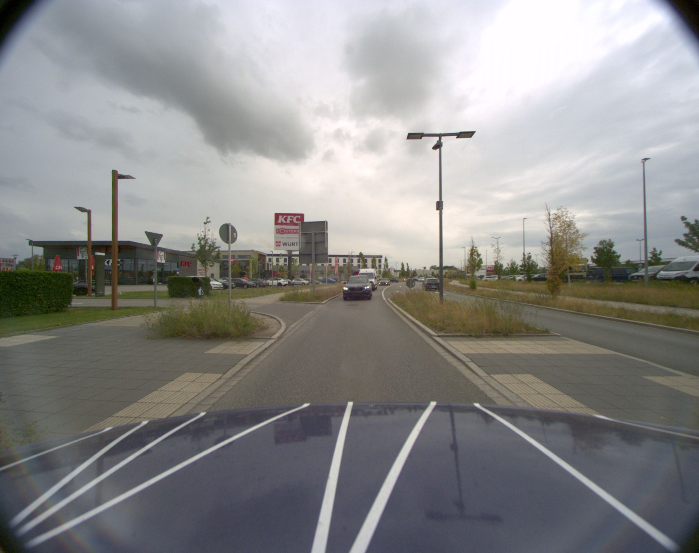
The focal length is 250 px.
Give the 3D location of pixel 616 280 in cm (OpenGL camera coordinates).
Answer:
(2574, -18, -2379)

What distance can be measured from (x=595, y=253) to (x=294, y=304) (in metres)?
29.2

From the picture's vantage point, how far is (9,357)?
4694 millimetres

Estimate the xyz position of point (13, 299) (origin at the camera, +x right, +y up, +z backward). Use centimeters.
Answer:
(-1083, -64, -789)

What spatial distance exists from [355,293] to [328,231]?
6854mm

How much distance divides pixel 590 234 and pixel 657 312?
1212cm

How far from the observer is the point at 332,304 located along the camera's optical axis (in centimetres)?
1514

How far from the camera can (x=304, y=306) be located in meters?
13.7

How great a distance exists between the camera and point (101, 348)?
17.7 feet

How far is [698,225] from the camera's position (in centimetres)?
1572

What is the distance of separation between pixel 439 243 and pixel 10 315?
1461 centimetres

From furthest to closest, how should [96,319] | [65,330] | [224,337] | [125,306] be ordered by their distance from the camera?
[125,306], [96,319], [65,330], [224,337]

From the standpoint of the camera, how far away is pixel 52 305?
8838 millimetres

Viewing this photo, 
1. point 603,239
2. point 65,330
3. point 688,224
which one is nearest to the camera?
point 65,330

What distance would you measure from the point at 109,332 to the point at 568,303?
18.4 meters

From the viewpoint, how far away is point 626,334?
23.3 feet

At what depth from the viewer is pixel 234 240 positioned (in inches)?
289

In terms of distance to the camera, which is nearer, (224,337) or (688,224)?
(224,337)

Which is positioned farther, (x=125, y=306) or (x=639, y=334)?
(x=125, y=306)

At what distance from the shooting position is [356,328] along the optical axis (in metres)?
7.91

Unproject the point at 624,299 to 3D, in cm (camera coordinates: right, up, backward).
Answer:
(1563, -113, -1404)

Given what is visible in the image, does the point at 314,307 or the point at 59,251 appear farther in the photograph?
the point at 59,251

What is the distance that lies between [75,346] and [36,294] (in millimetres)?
5629
